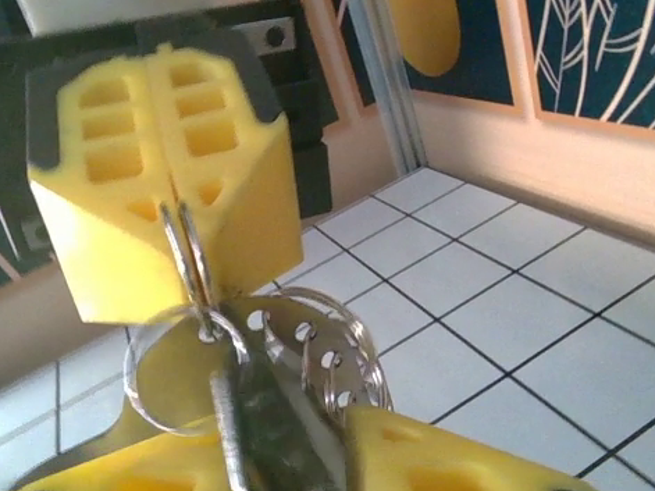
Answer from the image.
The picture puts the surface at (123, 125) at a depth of 4 in.
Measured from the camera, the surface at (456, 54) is 28 in away.
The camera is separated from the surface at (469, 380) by 19 in.
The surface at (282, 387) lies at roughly 3 in from the camera.
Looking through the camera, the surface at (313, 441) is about 3 in away.
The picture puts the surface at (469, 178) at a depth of 32 in.
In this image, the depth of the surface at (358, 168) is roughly 35 in.
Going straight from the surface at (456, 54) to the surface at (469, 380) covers 17 in.
